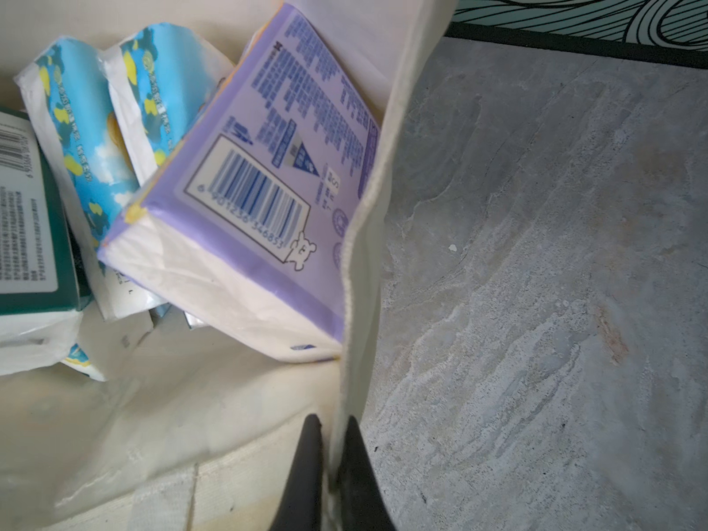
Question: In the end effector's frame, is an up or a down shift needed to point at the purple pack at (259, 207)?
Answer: up

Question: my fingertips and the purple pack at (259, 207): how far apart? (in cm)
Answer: 7.3

